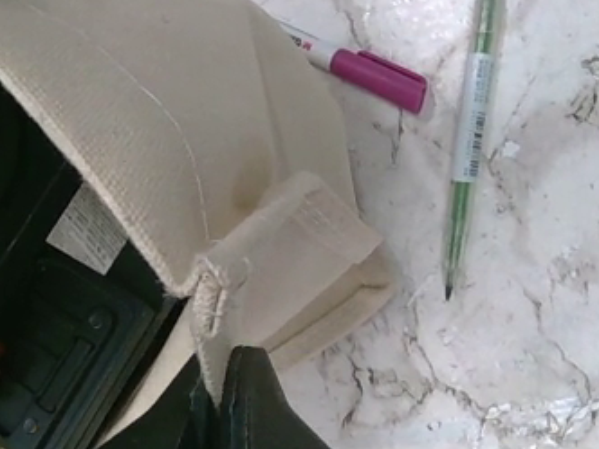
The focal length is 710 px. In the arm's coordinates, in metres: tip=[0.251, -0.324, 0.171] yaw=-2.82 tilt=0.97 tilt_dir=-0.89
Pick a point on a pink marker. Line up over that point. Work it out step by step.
Pink marker: at (377, 76)
Going straight down, the gripper lands at: (420, 323)
Offset right in the picture ≈ -0.012 m
Offset up in the picture ≈ 0.099 m
Picture right, in the arm's axes = (cos(yaw), sin(yaw)) = (cos(-2.82), sin(-2.82)) = (-0.949, -0.316)
Picture up, in the arm's axes = (-sin(yaw), cos(yaw)) = (0.316, -0.949)
Move = offset right · picture right + offset up · picture up = -0.012 · (-0.949, -0.316) + 0.099 · (0.316, -0.949) = (0.043, -0.090) m
Goal = tip + move = (0.251, -0.324) + (0.043, -0.090) = (0.294, -0.414) m
Length of the move = √(0.043² + (-0.090)²) = 0.100 m
Lined up before moving (within 0.02 m)? 0.100 ≥ 0.02, so no
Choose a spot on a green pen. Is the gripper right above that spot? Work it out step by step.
Green pen: at (482, 58)
Going straight down, the gripper lands at: (420, 323)
Offset right in the picture ≈ 0.028 m
Offset up in the picture ≈ 0.100 m
Picture right, in the arm's axes = (cos(yaw), sin(yaw)) = (cos(-2.82), sin(-2.82)) = (-0.949, -0.316)
Picture up, in the arm's axes = (-sin(yaw), cos(yaw)) = (0.316, -0.949)
Move = offset right · picture right + offset up · picture up = 0.028 · (-0.949, -0.316) + 0.100 · (0.316, -0.949) = (0.005, -0.104) m
Goal = tip + move = (0.251, -0.324) + (0.005, -0.104) = (0.256, -0.428) m
Length of the move = √(0.005² + (-0.104)²) = 0.104 m
Lined up (within 0.02 m)? 0.104 ≥ 0.02, so no
